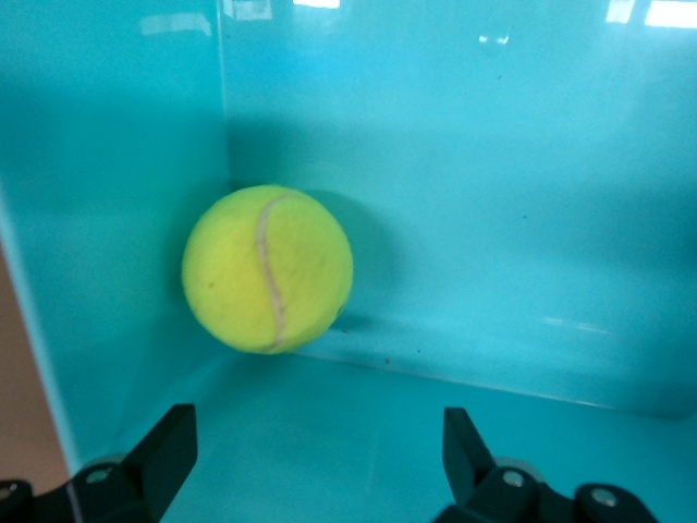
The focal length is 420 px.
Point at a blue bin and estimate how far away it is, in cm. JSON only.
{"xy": [497, 149], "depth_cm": 15.4}
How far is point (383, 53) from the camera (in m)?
0.151
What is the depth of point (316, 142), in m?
0.169
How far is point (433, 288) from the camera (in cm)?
17.9
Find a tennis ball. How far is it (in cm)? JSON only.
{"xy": [267, 266], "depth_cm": 14.3}
